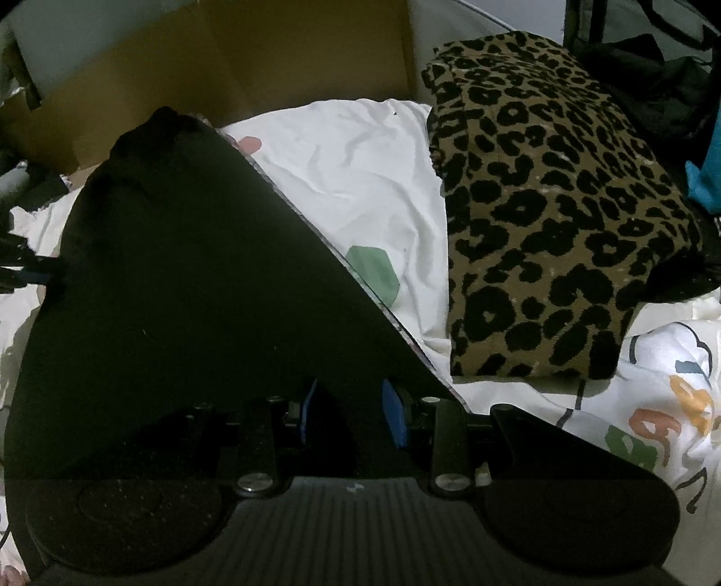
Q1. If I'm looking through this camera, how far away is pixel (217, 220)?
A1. 23.3 cm.

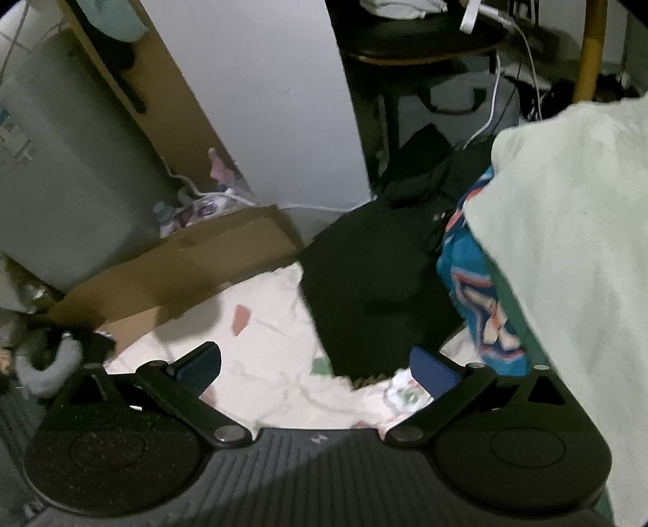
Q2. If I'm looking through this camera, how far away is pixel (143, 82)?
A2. 54.8 cm.

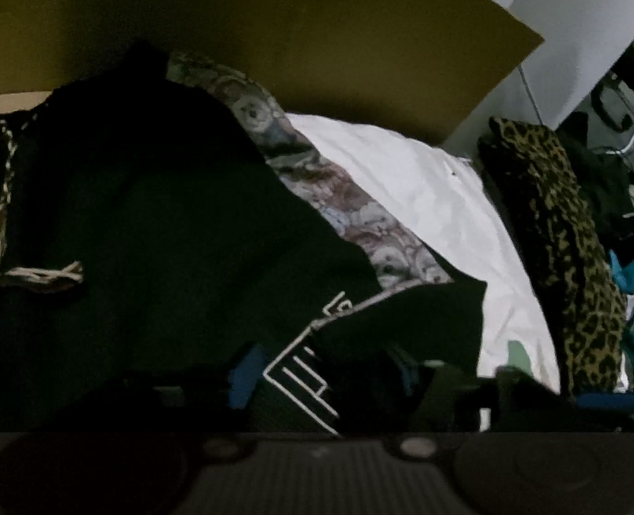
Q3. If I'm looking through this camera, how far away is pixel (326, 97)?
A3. 33.7 cm.

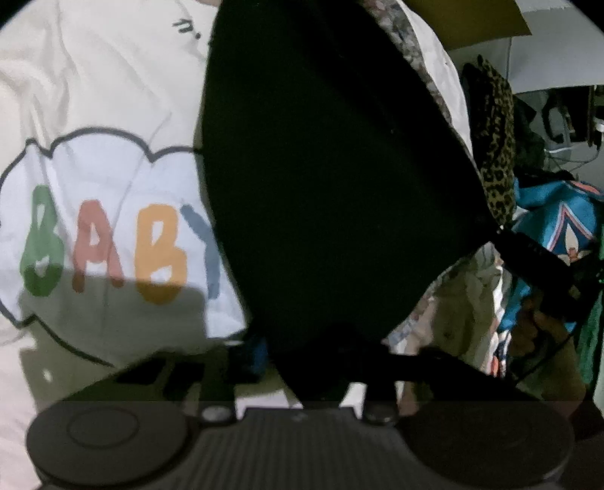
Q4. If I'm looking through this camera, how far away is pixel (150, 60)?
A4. 11.2 cm.

